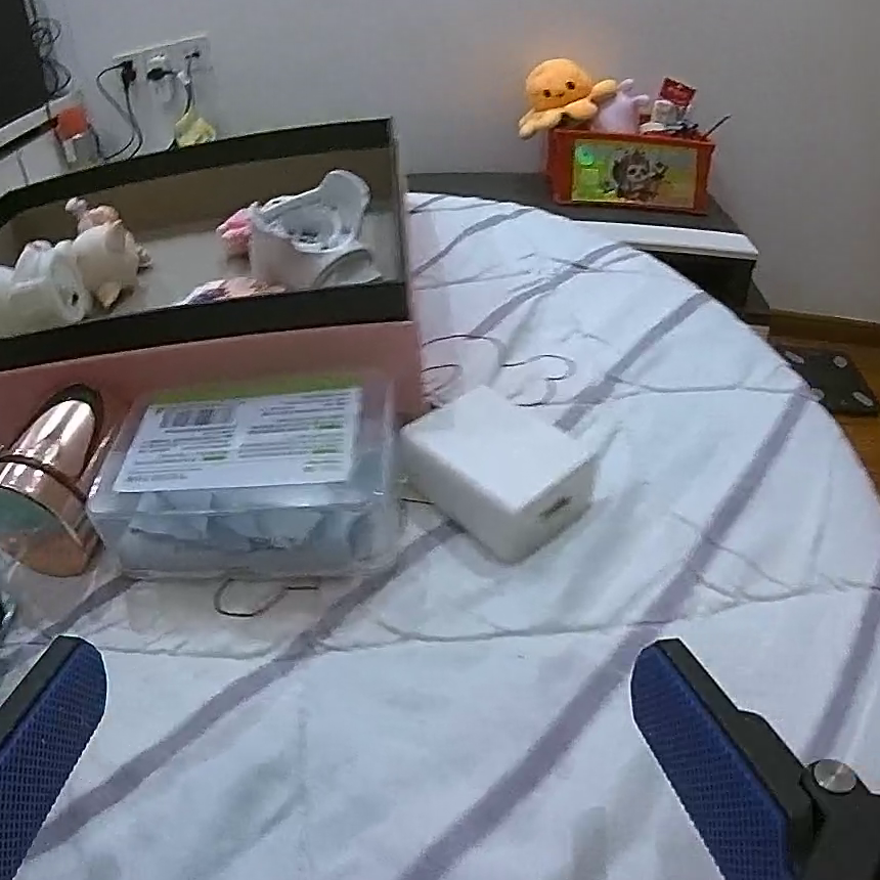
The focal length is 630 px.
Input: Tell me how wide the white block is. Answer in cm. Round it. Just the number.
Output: 6
